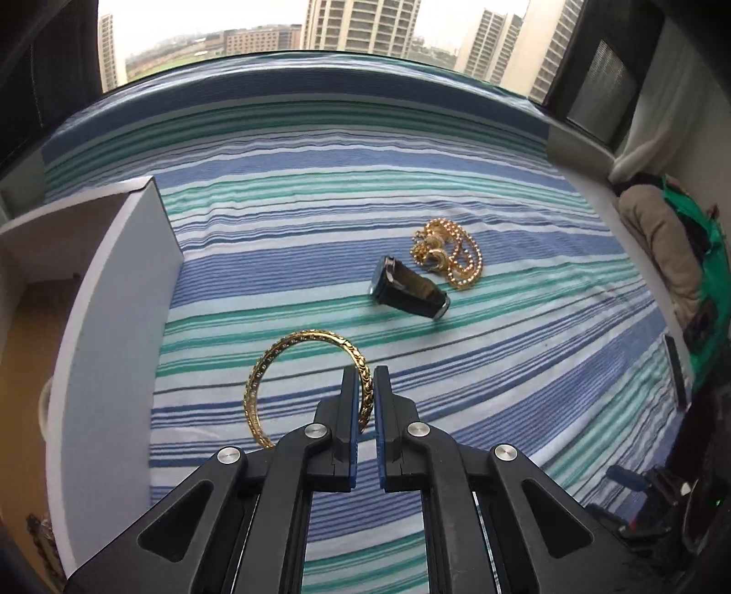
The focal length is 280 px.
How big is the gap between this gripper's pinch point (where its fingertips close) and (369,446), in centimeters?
8.8

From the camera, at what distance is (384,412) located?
0.086 m

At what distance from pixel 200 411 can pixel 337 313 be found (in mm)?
140

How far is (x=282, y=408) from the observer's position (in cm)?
19.0

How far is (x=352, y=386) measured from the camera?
0.105m

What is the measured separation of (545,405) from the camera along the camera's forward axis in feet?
0.724

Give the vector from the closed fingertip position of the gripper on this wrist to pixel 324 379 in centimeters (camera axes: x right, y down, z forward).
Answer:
(-2.9, 2.3, 7.8)

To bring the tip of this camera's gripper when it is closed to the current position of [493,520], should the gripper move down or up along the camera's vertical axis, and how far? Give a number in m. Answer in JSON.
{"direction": "down", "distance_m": 0.020}

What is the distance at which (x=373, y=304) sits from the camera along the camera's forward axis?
253 millimetres

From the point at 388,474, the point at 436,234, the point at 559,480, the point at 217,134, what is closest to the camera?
the point at 388,474

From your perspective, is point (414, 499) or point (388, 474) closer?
point (388, 474)

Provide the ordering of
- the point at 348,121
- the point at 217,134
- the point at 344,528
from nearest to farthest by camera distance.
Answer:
the point at 344,528 → the point at 217,134 → the point at 348,121

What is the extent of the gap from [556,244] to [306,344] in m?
0.408

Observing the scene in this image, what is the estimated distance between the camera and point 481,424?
205 mm

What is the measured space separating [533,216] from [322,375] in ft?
1.387

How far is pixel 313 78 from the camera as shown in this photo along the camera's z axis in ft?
1.224

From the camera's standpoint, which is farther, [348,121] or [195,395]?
[348,121]

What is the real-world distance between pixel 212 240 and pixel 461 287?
26.6 cm

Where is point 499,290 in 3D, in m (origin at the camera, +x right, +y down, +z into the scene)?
(0.153, -0.015, 0.290)

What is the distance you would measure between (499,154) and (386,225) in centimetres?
43.2

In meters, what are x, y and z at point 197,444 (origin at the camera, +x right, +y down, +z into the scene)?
(-0.121, 0.103, 0.161)

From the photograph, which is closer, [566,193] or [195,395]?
[195,395]

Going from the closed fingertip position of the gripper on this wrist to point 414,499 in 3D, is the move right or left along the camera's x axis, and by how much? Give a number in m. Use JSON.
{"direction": "right", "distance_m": 0.037}

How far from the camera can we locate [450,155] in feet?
1.501

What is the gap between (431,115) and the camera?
0.481 metres

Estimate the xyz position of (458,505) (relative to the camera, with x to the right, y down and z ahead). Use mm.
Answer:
(20, 43, 46)

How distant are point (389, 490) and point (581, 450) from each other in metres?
0.274
